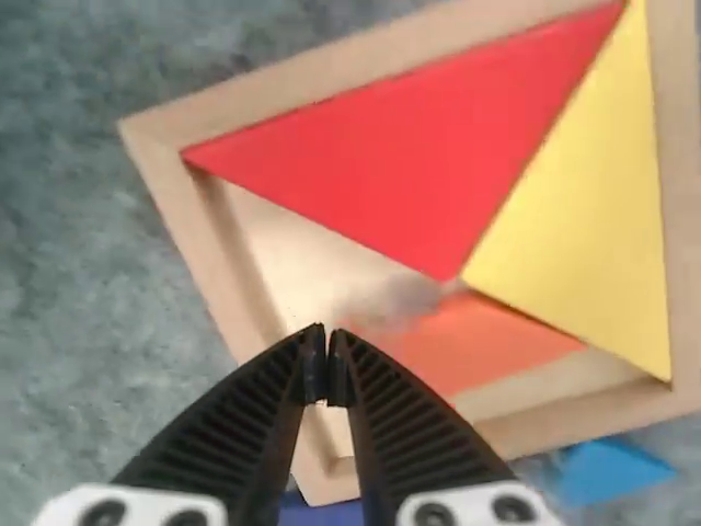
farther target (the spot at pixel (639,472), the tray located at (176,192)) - The spot at pixel (639,472)
